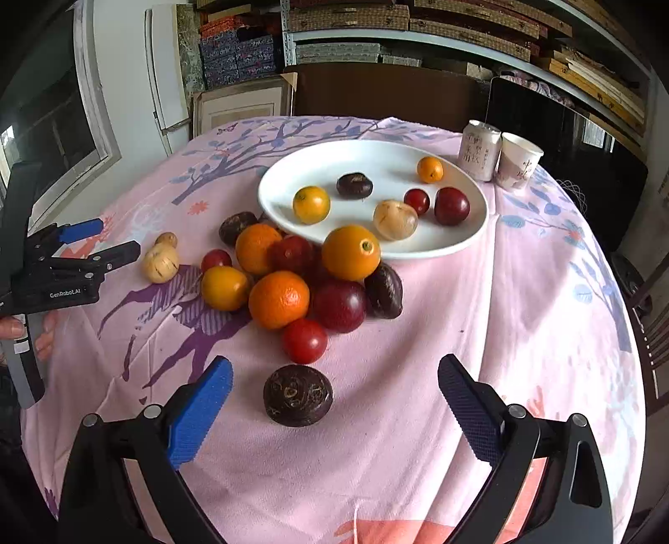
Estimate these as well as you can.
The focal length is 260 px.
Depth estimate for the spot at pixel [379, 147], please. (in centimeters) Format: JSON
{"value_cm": 33.9}
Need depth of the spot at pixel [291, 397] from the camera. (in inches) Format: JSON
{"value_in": 5.4}
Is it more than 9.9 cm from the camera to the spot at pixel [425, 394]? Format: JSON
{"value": true}
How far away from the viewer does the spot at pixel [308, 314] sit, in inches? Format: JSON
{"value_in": 7.0}
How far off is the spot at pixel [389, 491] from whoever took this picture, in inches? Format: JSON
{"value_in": 4.4}
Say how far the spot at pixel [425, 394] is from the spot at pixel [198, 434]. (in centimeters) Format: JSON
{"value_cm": 13.6}
